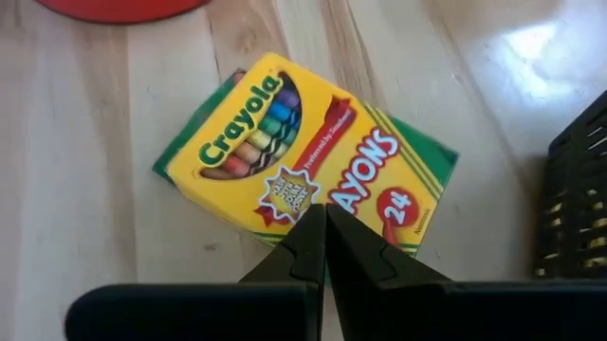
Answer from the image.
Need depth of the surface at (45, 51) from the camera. The camera's distance to the surface at (45, 51) comes out to 16.0cm.
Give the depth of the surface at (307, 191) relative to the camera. The surface at (307, 191) is at a depth of 11.9cm.
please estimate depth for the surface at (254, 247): Looking through the camera, the surface at (254, 247) is about 13.3cm away.
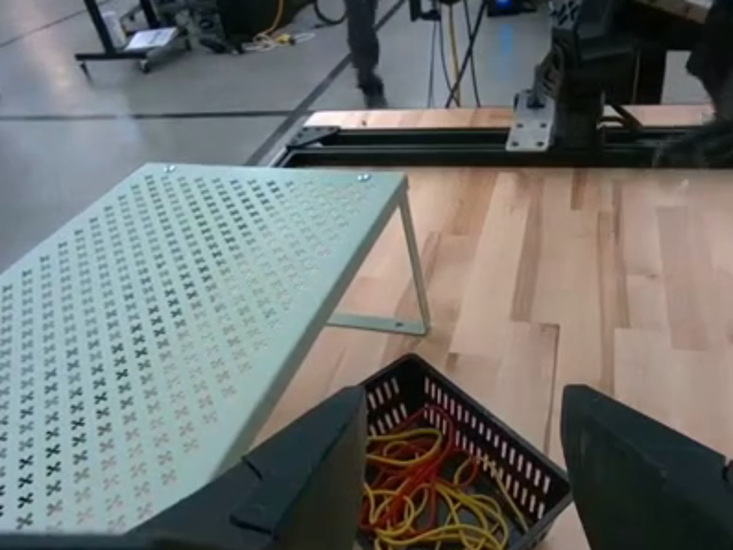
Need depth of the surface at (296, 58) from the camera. The camera's distance to the surface at (296, 58) comes out to 416.2cm.
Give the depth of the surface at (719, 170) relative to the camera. The surface at (719, 170) is at a depth of 64.5cm.
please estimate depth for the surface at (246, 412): Looking through the camera, the surface at (246, 412) is about 27.2cm away.
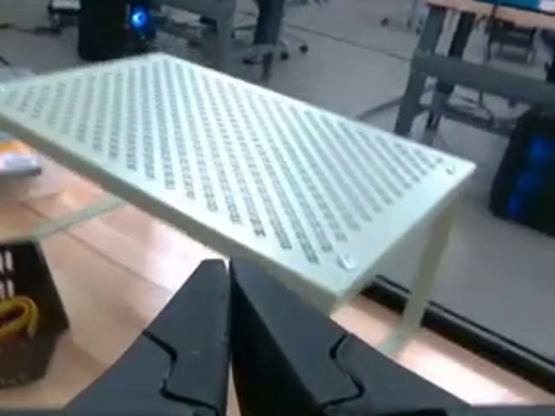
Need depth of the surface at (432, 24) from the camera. The camera's distance to the surface at (432, 24) comes out to 296.0cm.
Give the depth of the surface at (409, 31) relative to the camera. The surface at (409, 31) is at a depth of 539.9cm.
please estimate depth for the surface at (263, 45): Looking through the camera, the surface at (263, 45) is about 372.9cm away.
